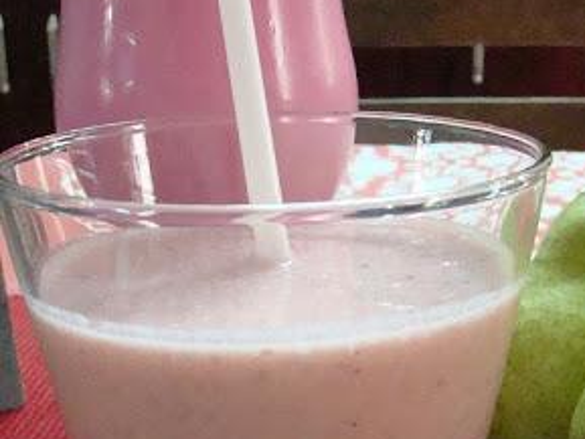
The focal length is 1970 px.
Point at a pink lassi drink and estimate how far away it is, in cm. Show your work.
Position in the image: (280, 411)
Edges: (69, 423), (494, 395)
Apparent span = √((494 - 69)² + (423 - 395)²) = 426 px
Actual span ≈ 7.6 cm
Depth = focal length × actual span / apparent span = 1970 × 7.6 / 426 = 35.1 cm
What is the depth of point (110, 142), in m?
0.408
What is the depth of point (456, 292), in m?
0.356
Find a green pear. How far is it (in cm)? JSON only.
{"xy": [581, 324], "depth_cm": 40.7}
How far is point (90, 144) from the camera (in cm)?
40.3
